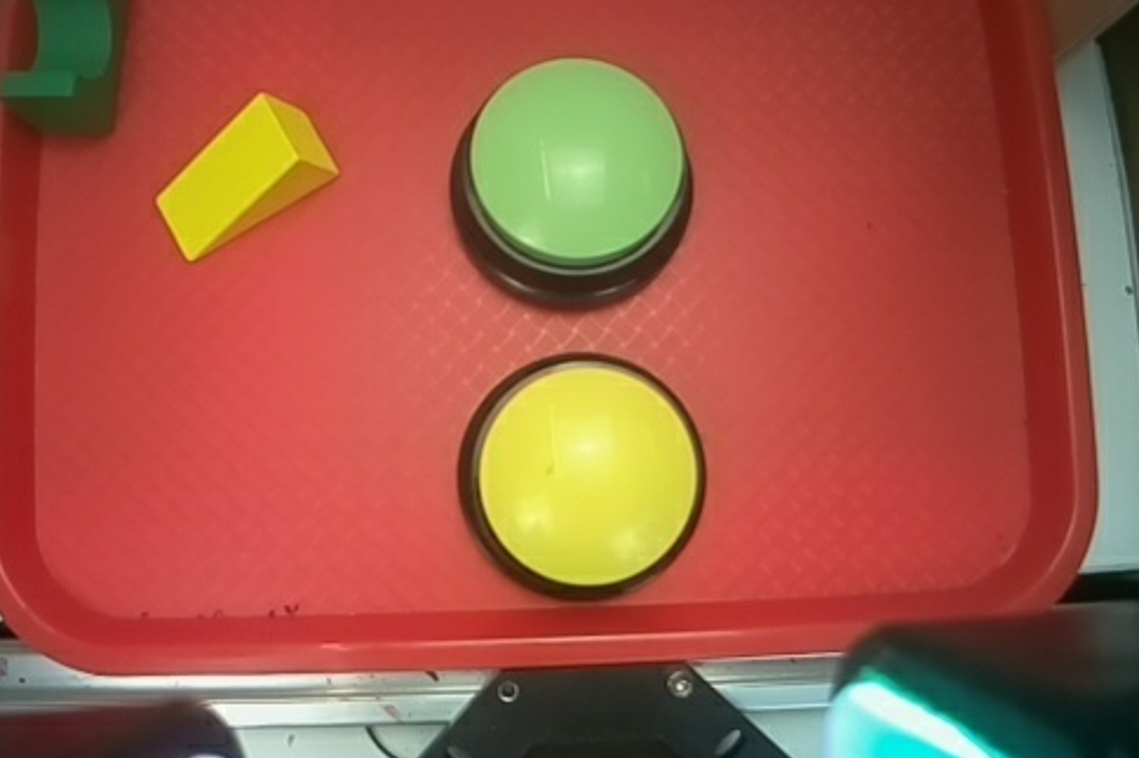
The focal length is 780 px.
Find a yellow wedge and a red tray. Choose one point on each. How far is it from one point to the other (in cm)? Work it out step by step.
Yellow wedge: pixel (250, 177), depth ≈ 27.8 cm
Red tray: pixel (534, 601), depth ≈ 28.6 cm
Offset across the image ≈ 18.7 cm
Depth offset = 28.6 - 27.8 = 0.8 cm
Total distance = sqrt(offset across the image^2 + depth offset^2) = sqrt(18.7^2 + 0.8^2) = 18.7 cm
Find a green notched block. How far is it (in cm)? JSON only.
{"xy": [69, 45], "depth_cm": 28.3}
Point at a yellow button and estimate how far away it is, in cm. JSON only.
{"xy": [585, 477], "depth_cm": 25.1}
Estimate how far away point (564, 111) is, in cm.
25.3
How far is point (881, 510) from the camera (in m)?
0.293
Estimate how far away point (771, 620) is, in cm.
28.2
